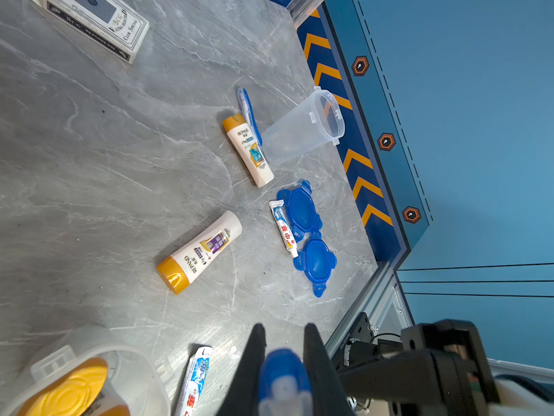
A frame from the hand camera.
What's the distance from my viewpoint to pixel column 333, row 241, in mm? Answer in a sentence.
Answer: The camera is separated from pixel column 333, row 241 by 539 mm.
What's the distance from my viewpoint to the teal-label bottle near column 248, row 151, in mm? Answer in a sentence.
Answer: The camera is separated from the teal-label bottle near column 248, row 151 by 390 mm.
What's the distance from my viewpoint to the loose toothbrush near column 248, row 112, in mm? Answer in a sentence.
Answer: The camera is separated from the loose toothbrush near column 248, row 112 by 421 mm.
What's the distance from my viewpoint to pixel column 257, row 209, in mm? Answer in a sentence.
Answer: The camera is separated from pixel column 257, row 209 by 407 mm.
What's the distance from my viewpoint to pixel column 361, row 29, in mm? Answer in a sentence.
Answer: The camera is separated from pixel column 361, row 29 by 569 mm.
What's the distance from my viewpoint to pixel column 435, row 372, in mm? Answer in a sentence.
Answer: The camera is separated from pixel column 435, row 372 by 114 mm.
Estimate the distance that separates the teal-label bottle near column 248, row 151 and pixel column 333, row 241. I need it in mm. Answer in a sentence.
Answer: The teal-label bottle near column 248, row 151 and pixel column 333, row 241 sit about 284 mm from each other.
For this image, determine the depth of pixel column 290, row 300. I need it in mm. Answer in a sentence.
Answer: The distance from the camera to pixel column 290, row 300 comes out to 418 mm.
